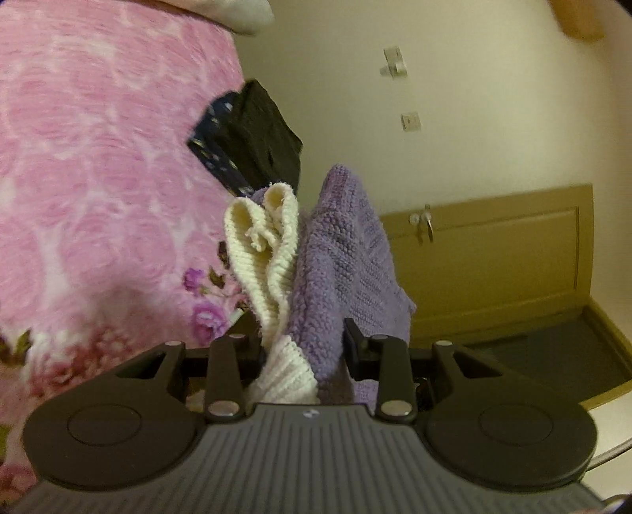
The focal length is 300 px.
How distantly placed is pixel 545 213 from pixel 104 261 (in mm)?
1769

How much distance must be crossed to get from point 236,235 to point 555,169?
1836mm

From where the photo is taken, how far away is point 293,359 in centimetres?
9.9

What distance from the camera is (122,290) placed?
37.7 cm

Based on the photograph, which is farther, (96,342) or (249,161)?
(249,161)

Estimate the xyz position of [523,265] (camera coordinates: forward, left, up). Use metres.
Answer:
(1.290, -1.162, -0.088)

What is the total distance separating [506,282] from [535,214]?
410mm

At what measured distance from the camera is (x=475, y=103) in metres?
1.251

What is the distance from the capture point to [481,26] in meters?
1.060

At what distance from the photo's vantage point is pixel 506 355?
139.3 centimetres

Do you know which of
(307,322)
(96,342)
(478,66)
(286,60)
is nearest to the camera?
(307,322)

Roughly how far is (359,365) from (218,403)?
55 millimetres

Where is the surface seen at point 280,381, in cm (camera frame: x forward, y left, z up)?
(9.5, 1.1, -4.7)

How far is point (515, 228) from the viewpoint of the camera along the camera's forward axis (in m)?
1.264

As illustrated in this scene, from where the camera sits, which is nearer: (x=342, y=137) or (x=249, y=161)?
(x=249, y=161)

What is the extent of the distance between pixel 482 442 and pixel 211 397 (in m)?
0.063

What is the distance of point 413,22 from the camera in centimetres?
117.8

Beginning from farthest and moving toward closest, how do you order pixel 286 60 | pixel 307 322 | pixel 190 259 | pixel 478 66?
pixel 286 60 → pixel 478 66 → pixel 190 259 → pixel 307 322

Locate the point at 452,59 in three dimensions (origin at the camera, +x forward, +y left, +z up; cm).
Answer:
(120.0, -76.5, 102.2)

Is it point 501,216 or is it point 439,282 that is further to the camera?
point 439,282

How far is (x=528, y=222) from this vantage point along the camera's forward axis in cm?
123.1

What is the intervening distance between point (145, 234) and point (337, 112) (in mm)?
1332

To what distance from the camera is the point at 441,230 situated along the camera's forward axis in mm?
1413
